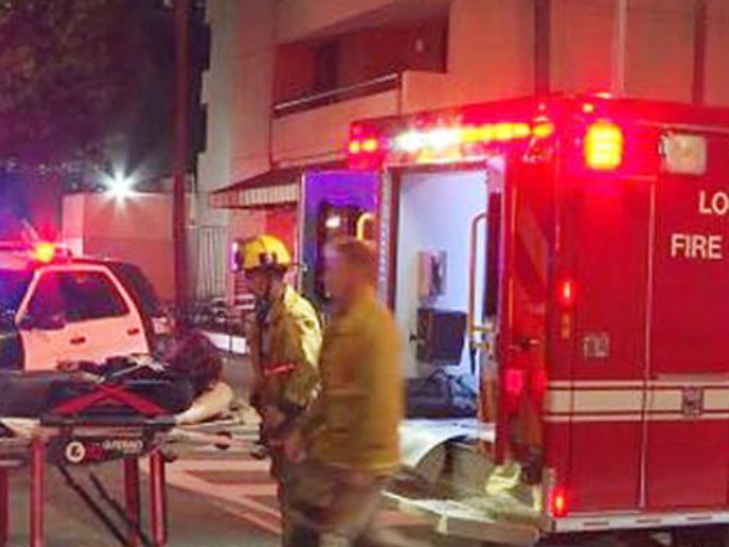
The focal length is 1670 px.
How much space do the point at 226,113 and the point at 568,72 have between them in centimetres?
1052

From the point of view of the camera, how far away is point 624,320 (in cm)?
839

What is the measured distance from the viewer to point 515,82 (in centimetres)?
3170

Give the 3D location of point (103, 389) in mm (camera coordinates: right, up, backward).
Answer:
(-1289, -572, -8290)

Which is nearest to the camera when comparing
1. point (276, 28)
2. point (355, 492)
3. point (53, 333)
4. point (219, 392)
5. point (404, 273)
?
point (355, 492)

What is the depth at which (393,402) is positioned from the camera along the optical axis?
24.2ft

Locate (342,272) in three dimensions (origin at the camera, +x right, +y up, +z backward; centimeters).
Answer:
(-10, 1, -749)

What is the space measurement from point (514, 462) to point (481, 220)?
1.94 metres

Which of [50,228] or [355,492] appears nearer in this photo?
[355,492]

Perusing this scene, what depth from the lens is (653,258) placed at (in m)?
8.48

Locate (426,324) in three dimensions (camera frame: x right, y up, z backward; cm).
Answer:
(39, -32, -1040)

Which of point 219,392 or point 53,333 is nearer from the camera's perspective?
point 219,392

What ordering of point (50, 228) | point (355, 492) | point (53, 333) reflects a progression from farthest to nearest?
1. point (50, 228)
2. point (53, 333)
3. point (355, 492)

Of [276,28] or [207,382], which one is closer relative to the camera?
[207,382]

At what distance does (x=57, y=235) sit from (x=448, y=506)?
1585 inches

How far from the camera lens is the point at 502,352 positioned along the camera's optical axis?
8495mm

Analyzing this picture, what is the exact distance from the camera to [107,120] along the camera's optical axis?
4156cm

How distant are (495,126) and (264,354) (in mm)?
1692

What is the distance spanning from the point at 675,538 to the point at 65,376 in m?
3.35

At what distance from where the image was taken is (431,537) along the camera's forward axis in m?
10.8

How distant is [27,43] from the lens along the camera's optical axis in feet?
125

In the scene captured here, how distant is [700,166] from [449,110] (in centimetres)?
153

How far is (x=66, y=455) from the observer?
8108mm
